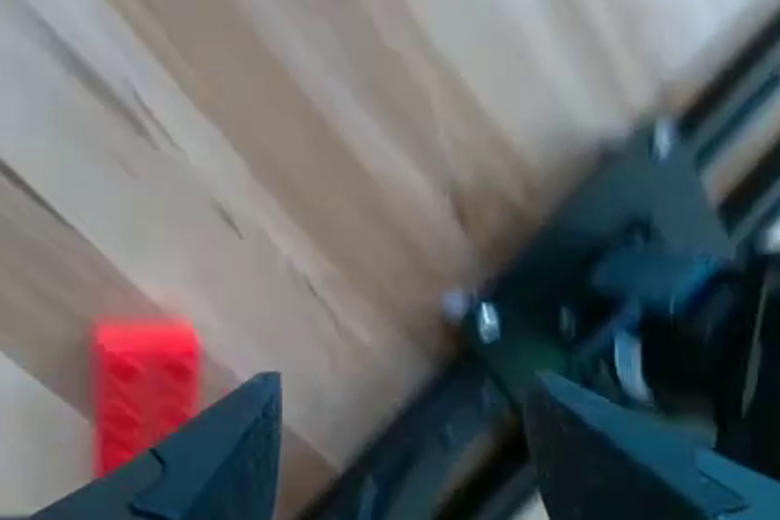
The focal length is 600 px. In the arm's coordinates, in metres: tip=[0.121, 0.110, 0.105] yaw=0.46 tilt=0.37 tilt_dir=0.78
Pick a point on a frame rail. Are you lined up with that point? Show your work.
Frame rail: at (762, 80)
Where the gripper would land: (264, 267)
Offset right in the image ≈ 0.235 m
Offset up in the image ≈ 0.075 m
Image right, in the arm's axes = (cos(yaw), sin(yaw)) = (cos(0.46), sin(0.46)) = (0.896, 0.444)
Image up, in the arm's axes = (-sin(yaw), cos(yaw)) = (-0.444, 0.896)
Move = offset right · image right + offset up · image up = 0.235 · (0.896, 0.444) + 0.075 · (-0.444, 0.896) = (0.177, 0.172) m
Target = tip + move = (0.121, 0.110) + (0.177, 0.172) = (0.298, 0.282) m
Length of the move = √(0.177² + 0.172²) = 0.247 m
Lined up (within 0.02 m)? 0.247 ≥ 0.02, so no
